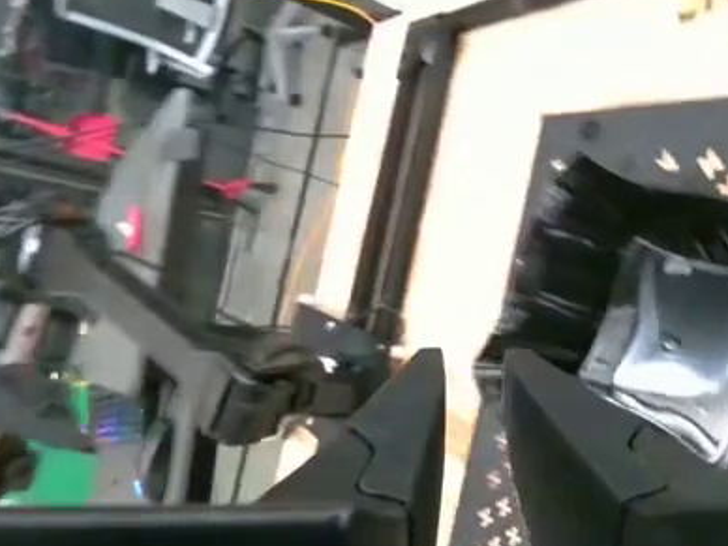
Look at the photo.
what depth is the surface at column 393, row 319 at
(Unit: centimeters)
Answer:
58.5 cm
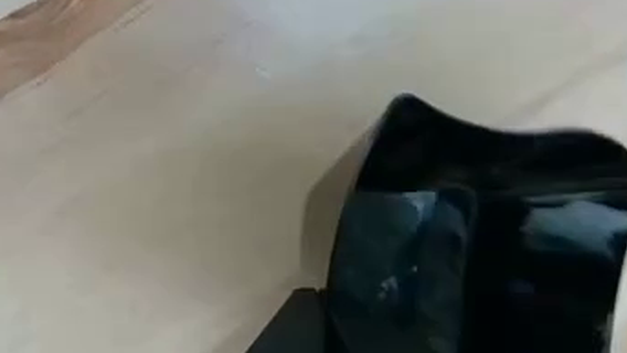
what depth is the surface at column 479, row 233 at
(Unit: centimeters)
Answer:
12.9 cm
